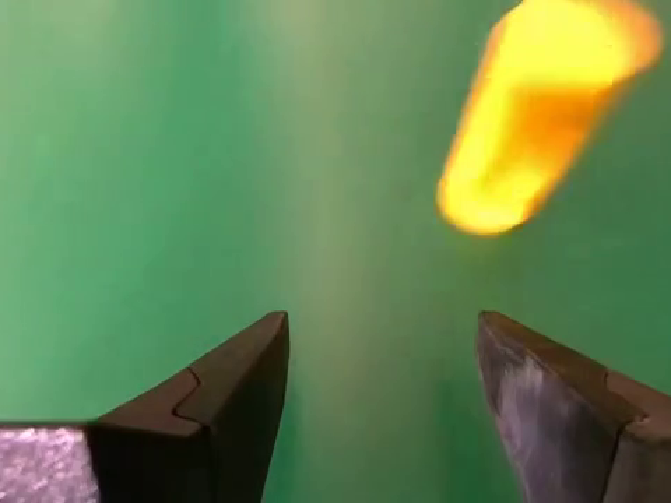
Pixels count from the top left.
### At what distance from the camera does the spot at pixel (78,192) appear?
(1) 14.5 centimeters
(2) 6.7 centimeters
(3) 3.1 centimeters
1

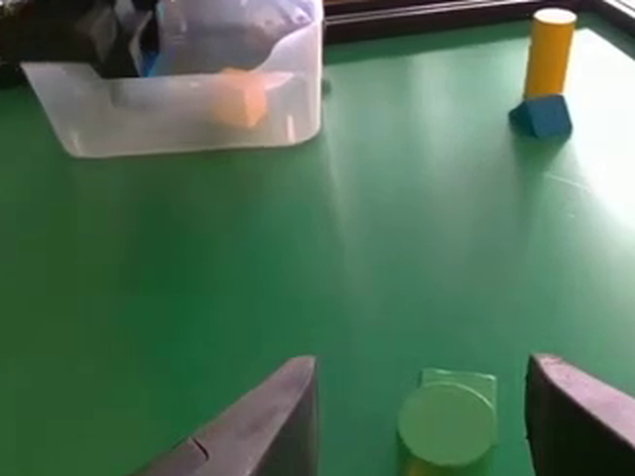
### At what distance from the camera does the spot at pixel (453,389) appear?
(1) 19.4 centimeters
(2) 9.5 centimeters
1

